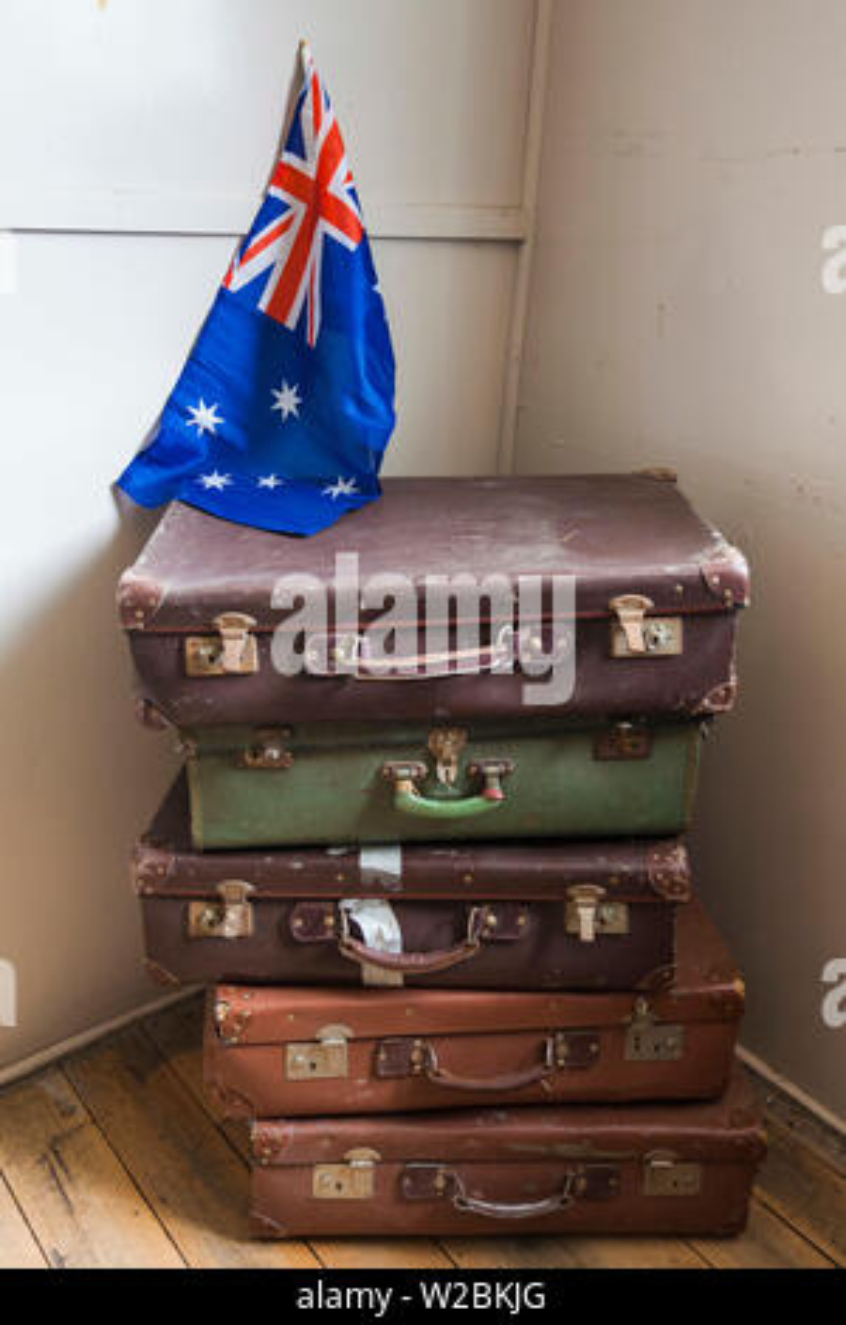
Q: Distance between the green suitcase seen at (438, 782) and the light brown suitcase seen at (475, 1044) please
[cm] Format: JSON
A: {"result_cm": 31.3}
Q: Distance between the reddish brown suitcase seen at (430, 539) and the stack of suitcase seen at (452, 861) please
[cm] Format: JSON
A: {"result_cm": 35.5}
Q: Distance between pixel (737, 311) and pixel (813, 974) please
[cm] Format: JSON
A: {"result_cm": 82.6}
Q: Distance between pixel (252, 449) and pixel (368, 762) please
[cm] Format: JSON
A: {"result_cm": 47.9}
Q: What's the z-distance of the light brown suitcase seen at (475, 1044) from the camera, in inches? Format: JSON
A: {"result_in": 80.8}
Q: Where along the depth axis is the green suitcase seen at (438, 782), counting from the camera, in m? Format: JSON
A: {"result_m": 1.971}
